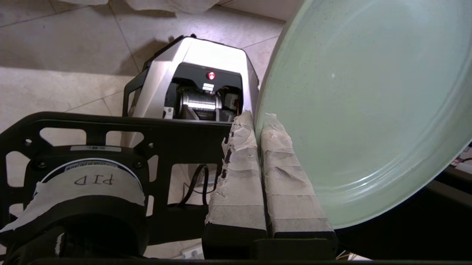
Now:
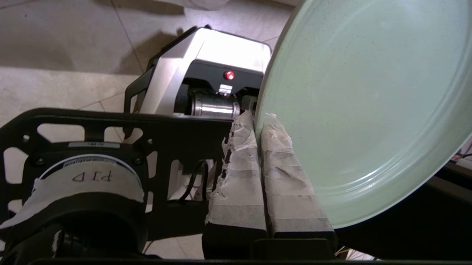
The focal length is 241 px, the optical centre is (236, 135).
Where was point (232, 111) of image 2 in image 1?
[215, 106]
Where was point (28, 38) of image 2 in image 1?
[45, 45]
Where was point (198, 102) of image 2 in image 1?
[185, 99]
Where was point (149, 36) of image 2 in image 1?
[145, 43]
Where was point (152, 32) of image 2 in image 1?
[147, 40]
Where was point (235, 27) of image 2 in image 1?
[219, 35]
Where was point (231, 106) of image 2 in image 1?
[213, 102]
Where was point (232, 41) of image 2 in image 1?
[213, 47]
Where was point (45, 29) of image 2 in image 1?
[59, 38]
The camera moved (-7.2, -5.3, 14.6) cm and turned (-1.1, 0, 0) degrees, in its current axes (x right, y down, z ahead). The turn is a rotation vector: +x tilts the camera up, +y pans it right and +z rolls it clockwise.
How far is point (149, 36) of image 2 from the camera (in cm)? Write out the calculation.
In image 1: (145, 43)
Lens distortion: small
With the camera's turn undone = (145, 43) rotated by (1.1, 0, 0) degrees = (144, 38)
Shift in x = 144 − 149 = -5 px, too small to triangulate
Estimated depth ≈ 84.6 cm
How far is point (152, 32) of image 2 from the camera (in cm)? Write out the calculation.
In image 1: (147, 40)
Lens distortion: small
With the camera's turn undone = (147, 40) rotated by (1.1, 0, 0) degrees = (146, 35)
Shift in x = 146 − 152 = -6 px, too small to triangulate
Estimated depth ≈ 84.4 cm
